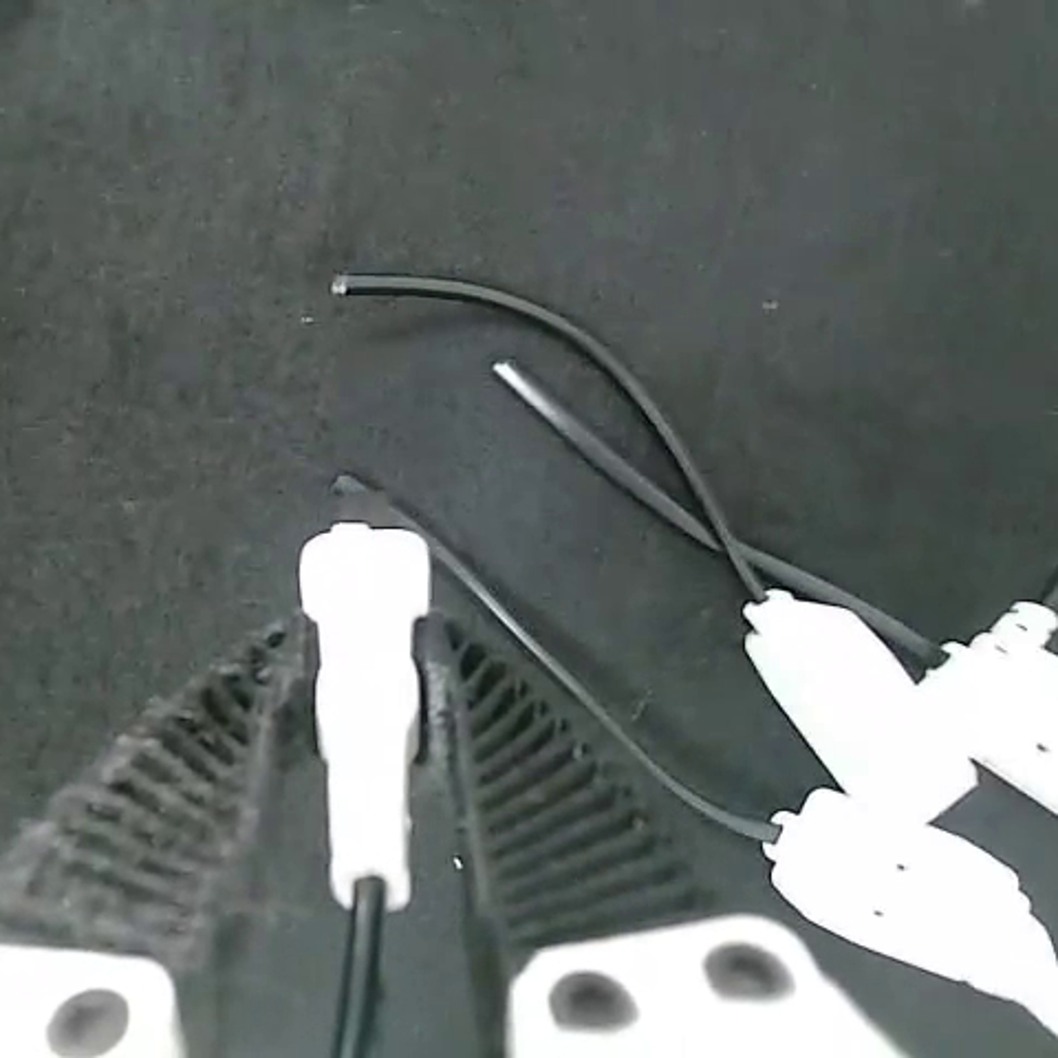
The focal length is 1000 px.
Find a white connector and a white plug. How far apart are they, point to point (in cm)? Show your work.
White connector: pixel (909, 891), depth ≈ 22.2 cm
White plug: pixel (1034, 717), depth ≈ 22.5 cm
Gap in the image plane ≈ 4.8 cm
Depth gap = 22.5 - 22.2 = 0.3 cm
Distance = √(gap in the image plane² + depth gap²) = √(4.8² + 0.3²) = 4.8 cm
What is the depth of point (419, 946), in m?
0.229
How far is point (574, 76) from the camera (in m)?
0.222
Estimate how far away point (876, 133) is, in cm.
23.2
